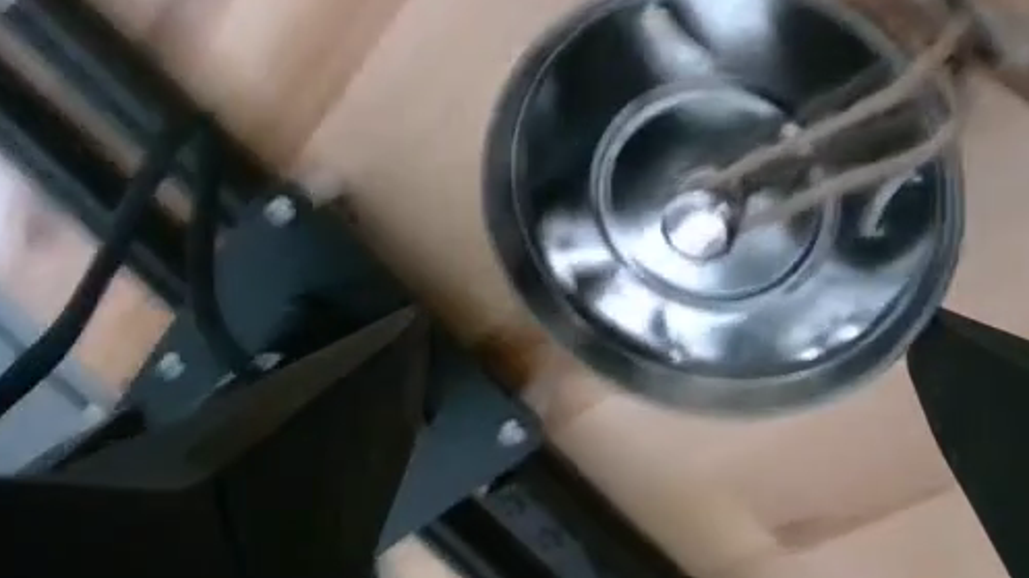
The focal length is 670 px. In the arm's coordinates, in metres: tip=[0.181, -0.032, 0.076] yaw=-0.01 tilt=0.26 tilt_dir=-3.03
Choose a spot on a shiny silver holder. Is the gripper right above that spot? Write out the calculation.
Shiny silver holder: pixel (725, 179)
Going straight down, the gripper lands at: (686, 320)
Offset right in the picture ≈ 0.006 m
Offset up in the picture ≈ 0.027 m
Picture right, in the arm's axes = (cos(yaw), sin(yaw)) = (cos(-0.01), sin(-0.01)) = (1.000, -0.010)
Picture up, in the arm's axes = (-sin(yaw), cos(yaw)) = (0.010, 1.000)
Move = offset right × picture right + offset up × picture up = 0.006 × (1.000, -0.010) + 0.027 × (0.010, 1.000) = (0.006, 0.027) m
Goal = tip + move = (0.181, -0.032) + (0.006, 0.027) = (0.187, -0.005) m
Length of the move = √(0.006² + 0.027²) = 0.028 m
Lined up (within 0.02 m)? 0.028 ≥ 0.02, so no
